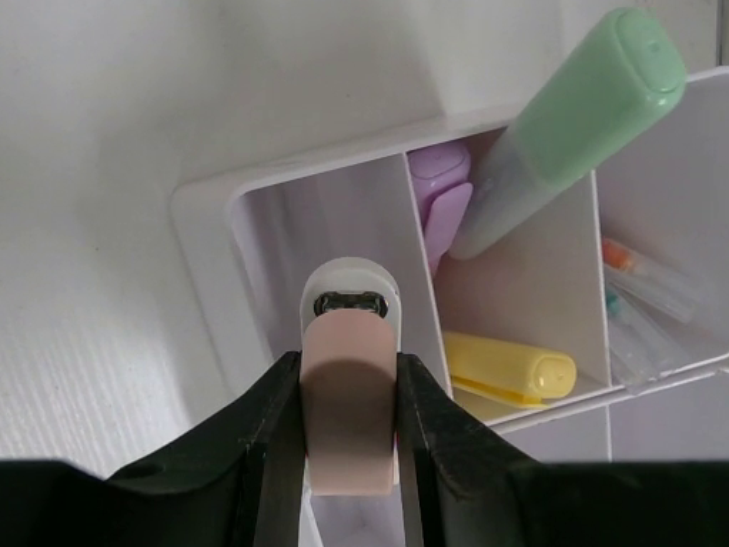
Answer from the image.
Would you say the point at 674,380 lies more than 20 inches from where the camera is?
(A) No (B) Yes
A
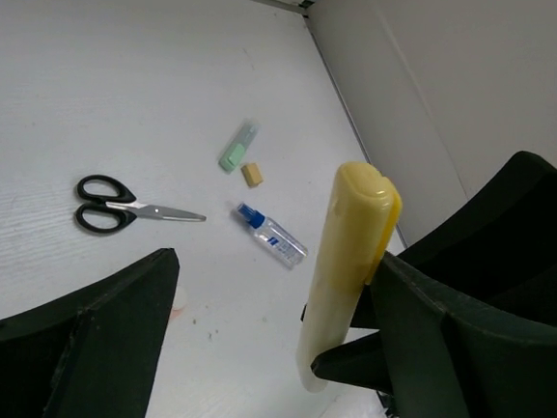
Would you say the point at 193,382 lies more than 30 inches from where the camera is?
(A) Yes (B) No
B
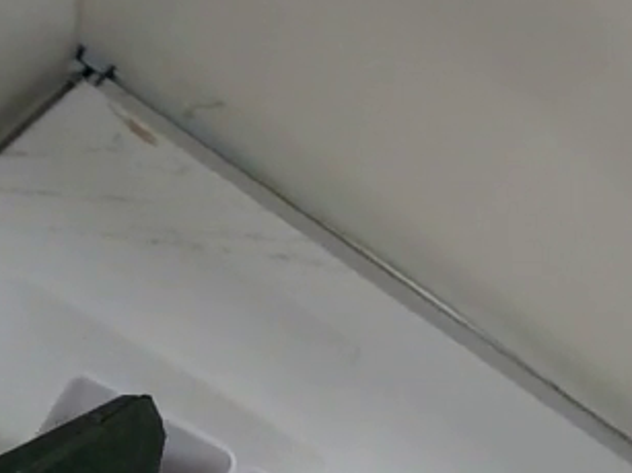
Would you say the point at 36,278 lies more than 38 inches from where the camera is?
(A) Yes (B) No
B
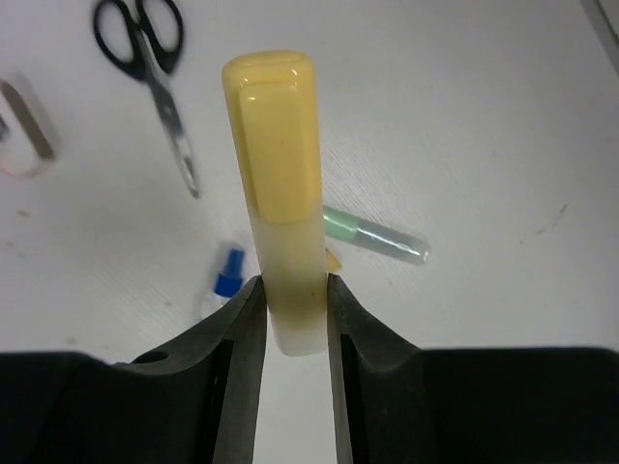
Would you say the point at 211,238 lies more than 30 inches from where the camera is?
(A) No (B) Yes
A
